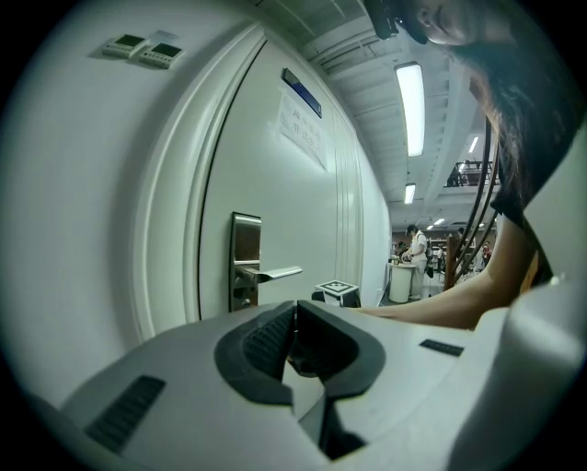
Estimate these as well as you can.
Operator: Out of pixel (392, 194) and pixel (235, 254), which one is the farther away?
Robot: pixel (392, 194)
Operator: Pick the farther one: pixel (379, 212) or pixel (212, 279).
Robot: pixel (379, 212)
Operator: Which of these is closer to the viewer: pixel (218, 128) or pixel (183, 312)?
Robot: pixel (183, 312)
Operator: Where along the depth axis is pixel (328, 288), counting from the camera?
Robot: about 9.8 inches
Operator: dist pixel (218, 128) to pixel (235, 254)?
Robot: about 11.0 inches
Operator: What is the distance between pixel (183, 312) and pixel (392, 194), measured point to point?
Robot: about 174.2 inches
Operator: Length of the straight line joining pixel (379, 212) and pixel (328, 288)?
Robot: about 83.6 inches
